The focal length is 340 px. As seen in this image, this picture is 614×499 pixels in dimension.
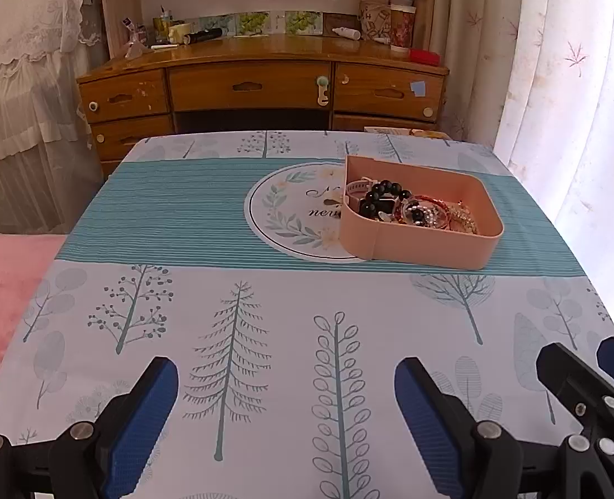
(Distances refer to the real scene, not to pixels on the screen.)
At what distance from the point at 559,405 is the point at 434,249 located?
0.196 metres

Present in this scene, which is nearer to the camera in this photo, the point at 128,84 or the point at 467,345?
the point at 467,345

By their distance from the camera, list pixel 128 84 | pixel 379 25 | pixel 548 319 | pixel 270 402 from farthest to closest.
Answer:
1. pixel 379 25
2. pixel 128 84
3. pixel 548 319
4. pixel 270 402

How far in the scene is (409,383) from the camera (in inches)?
3.95

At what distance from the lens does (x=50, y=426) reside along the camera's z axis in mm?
187

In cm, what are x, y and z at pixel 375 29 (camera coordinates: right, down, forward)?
(27.4, -84.5, 109.5)

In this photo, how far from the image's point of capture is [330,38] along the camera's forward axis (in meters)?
1.150

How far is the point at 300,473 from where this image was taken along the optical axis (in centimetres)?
18.9

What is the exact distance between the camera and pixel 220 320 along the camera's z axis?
279 mm

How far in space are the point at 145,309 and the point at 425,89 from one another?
0.946 m

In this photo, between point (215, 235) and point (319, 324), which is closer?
point (319, 324)

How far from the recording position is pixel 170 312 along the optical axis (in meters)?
0.282

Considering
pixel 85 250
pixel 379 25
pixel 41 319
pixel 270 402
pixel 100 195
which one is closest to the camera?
pixel 270 402

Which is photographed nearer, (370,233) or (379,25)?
(370,233)

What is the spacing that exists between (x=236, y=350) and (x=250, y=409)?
52 millimetres

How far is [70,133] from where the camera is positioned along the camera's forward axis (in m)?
0.957

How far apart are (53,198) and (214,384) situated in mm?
1192

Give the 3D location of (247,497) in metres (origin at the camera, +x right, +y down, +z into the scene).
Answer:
(-0.036, 0.159, 0.174)

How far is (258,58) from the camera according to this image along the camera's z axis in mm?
849

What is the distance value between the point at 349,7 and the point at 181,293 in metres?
1.373

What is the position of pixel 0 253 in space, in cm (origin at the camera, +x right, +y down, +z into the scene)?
(-63.7, -0.2, 50.0)

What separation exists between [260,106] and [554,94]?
2.561 ft

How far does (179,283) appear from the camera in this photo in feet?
1.010
